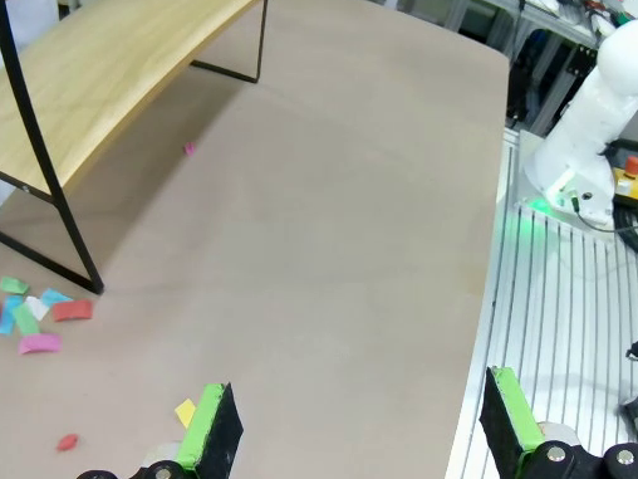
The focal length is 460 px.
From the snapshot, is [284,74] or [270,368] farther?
[284,74]

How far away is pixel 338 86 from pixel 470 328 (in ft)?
1.407

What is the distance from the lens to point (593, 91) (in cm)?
67.7

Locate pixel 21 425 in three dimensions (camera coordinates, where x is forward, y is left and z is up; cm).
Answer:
(35.2, 29.1, -17.8)

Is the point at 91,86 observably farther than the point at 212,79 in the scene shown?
No

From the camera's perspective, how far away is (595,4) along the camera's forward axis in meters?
1.701

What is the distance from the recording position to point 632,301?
0.744m

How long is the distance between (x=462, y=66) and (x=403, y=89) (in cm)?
18.8

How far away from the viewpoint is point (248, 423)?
399 mm

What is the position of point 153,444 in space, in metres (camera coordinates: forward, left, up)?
(0.371, 0.153, -0.187)

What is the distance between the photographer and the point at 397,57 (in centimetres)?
78.8

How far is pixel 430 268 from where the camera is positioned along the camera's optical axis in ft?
1.741

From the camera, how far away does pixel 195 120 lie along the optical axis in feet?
2.007

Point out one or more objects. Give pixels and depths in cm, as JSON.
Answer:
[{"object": "shelf", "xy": [98, 62], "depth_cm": 41.2}]

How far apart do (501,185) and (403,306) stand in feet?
1.541

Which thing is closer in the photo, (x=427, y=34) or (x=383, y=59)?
(x=383, y=59)

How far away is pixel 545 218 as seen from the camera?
81.7 cm

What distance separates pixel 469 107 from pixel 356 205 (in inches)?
12.95
